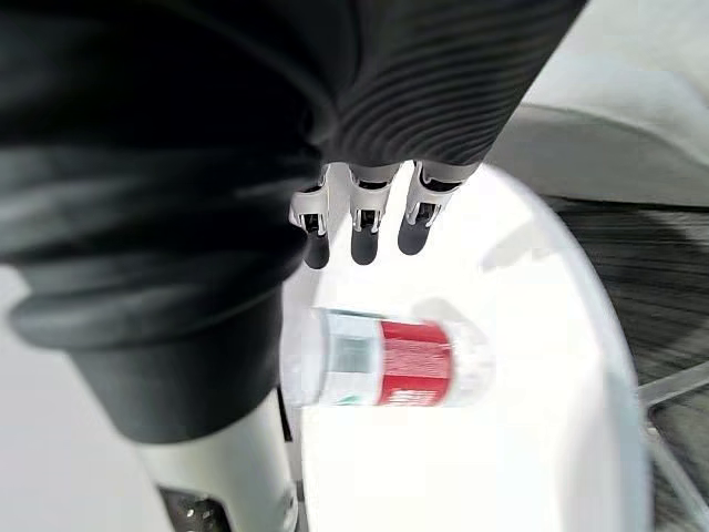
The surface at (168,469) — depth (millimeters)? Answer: approximately 64 mm
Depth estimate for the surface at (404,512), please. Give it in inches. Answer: approximately 12.1 in
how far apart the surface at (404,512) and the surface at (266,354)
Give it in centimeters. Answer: approximately 32.1 cm
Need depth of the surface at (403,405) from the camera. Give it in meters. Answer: approximately 0.233 m
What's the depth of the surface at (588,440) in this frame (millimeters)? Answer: approximately 169 mm
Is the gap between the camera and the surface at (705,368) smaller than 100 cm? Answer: yes
